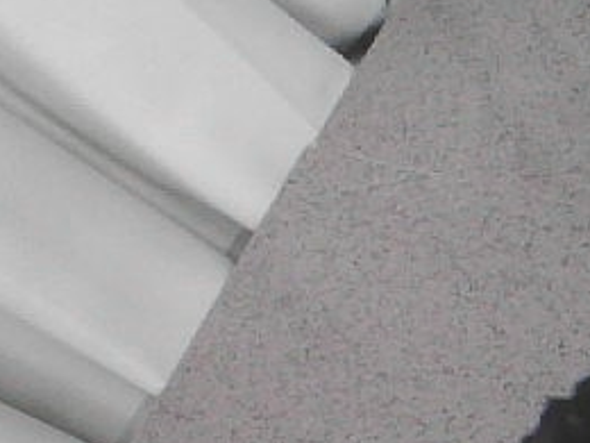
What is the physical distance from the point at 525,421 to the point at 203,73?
0.252 m

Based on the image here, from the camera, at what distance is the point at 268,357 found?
2.023 feet

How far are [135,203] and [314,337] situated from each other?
0.124m

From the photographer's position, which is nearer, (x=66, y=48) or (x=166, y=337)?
(x=66, y=48)

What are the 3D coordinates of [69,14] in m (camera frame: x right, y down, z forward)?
(-0.114, -0.104, 0.555)

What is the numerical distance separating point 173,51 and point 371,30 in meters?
0.216

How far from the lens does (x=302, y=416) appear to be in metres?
0.583

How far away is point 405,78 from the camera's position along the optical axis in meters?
0.675

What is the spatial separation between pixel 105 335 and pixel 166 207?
87 mm

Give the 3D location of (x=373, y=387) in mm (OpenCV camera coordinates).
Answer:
(39, 83, 570)

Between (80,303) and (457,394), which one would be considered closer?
(457,394)

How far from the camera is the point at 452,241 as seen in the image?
1.946 feet

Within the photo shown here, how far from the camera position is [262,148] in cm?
66.7

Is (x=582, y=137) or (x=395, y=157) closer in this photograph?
(x=582, y=137)

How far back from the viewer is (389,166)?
645 mm

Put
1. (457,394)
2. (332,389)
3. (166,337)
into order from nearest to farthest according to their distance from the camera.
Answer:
(457,394)
(332,389)
(166,337)

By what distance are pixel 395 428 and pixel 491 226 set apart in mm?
116

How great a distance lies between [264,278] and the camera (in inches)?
25.58

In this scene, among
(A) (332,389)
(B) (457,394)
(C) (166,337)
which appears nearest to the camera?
(B) (457,394)

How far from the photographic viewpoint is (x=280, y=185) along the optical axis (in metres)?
0.687

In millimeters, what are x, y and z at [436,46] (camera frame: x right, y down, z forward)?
(86, -106, 676)

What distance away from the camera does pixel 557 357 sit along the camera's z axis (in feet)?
1.723

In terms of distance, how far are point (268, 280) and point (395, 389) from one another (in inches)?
4.68
